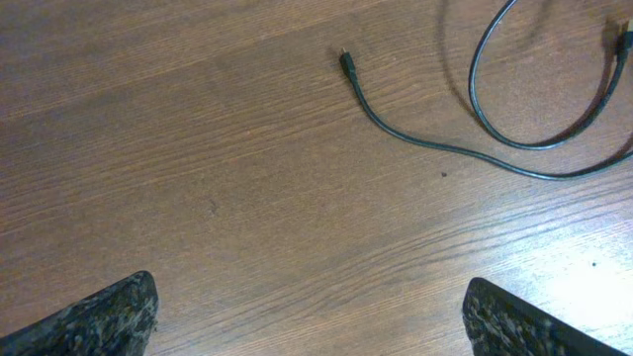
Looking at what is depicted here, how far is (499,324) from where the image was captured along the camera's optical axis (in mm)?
80

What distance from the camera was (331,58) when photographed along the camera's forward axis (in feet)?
1.055

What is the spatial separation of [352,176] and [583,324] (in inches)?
10.89

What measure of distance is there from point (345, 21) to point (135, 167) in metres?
0.255

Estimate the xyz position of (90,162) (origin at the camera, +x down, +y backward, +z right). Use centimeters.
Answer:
(-1.6, -31.5, -22.4)

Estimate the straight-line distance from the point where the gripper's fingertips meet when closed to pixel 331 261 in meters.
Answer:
0.228

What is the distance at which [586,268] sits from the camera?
32.2cm

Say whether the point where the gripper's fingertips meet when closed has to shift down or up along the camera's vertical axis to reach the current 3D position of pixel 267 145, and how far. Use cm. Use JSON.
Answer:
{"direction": "up", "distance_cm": 6.6}

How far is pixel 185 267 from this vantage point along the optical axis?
314 millimetres

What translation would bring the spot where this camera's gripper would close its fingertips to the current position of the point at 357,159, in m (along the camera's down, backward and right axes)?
(-0.052, -0.225, 0.041)

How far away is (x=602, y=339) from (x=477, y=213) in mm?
180

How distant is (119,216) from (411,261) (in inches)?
11.52

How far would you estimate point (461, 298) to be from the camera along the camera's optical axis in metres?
0.319

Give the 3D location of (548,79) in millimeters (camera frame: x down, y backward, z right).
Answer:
(-101, -325, 236)

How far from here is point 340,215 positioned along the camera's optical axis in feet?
1.044

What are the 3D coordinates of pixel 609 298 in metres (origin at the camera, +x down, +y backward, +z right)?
(0.121, -0.321, 0.295)

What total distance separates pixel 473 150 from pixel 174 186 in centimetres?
30.0

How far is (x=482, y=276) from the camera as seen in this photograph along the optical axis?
0.320 metres

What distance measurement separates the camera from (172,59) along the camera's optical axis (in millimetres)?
319

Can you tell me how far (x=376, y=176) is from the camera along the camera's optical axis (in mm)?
320

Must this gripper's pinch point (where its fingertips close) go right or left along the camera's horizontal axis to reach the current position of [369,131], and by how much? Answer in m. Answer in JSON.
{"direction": "right", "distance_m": 0.053}

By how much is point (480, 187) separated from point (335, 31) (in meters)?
0.214
